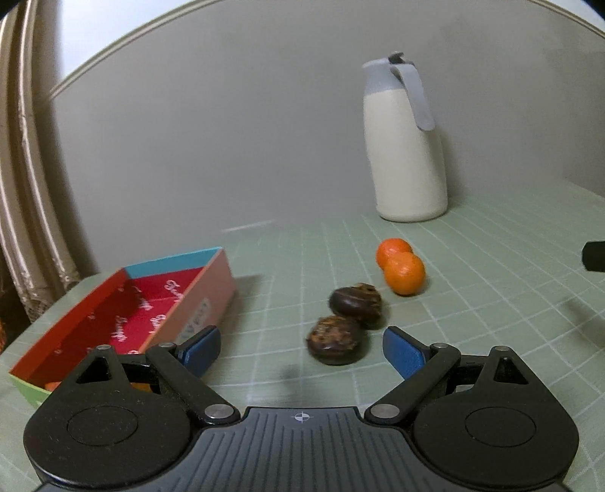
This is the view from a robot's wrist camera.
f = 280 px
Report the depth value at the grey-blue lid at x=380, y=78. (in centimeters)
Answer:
roughly 36.2 centimeters
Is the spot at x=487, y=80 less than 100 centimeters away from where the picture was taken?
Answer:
yes
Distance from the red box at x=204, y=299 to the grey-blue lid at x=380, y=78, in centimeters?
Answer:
roughly 40.0 centimeters
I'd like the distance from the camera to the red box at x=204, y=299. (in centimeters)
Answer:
roughly 26.2 centimeters
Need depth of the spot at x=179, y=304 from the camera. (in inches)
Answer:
roughly 8.5 inches
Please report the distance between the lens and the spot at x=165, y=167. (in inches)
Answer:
roughly 21.7 inches
